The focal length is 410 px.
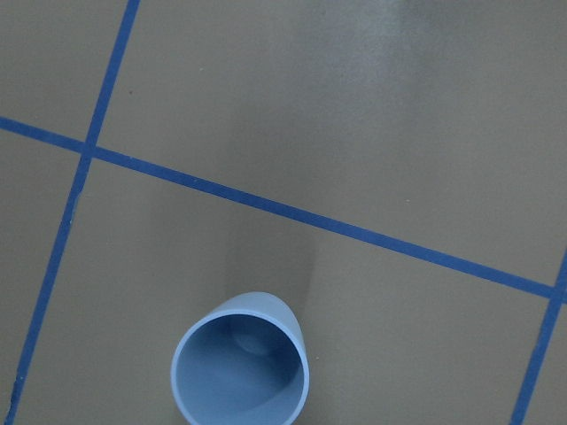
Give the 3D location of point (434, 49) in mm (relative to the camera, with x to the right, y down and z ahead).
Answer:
(113, -122, 307)

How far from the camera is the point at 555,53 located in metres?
0.300

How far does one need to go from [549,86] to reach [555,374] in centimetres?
21.7

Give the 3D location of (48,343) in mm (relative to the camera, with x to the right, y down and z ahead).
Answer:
(-197, 111, 342)

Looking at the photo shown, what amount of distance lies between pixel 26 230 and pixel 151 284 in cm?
11.5

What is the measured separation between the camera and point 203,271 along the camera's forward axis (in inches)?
12.97

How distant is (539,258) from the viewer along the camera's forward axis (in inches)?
12.07

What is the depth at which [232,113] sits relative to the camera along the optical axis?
1.056ft

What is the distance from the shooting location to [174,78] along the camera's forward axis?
325mm

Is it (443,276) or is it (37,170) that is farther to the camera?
(37,170)

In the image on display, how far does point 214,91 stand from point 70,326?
22.8 centimetres

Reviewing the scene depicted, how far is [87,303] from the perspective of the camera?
0.338m

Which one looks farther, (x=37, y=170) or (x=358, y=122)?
(x=37, y=170)

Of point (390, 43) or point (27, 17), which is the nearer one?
point (390, 43)

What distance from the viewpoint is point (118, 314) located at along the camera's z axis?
0.337 m

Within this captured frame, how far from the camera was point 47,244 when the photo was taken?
337 mm

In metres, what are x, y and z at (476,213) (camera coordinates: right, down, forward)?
(0.146, 0.002, 0.309)

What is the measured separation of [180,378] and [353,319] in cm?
14.4

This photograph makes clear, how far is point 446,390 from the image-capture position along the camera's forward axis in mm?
317

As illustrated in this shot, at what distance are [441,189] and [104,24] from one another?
0.295 m

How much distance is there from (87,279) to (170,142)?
13.3cm
